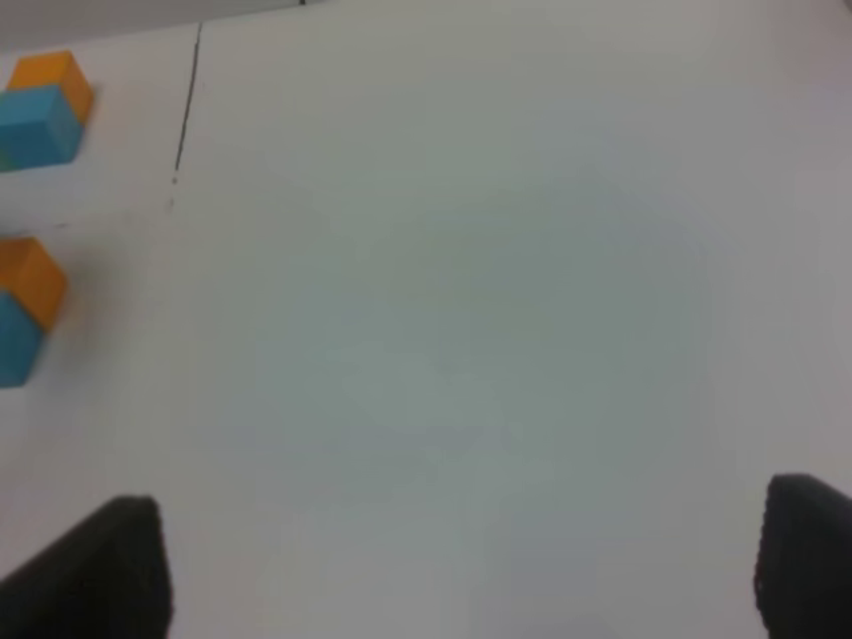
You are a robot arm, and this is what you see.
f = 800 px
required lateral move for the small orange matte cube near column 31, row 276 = left
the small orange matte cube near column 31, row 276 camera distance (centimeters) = 42.7
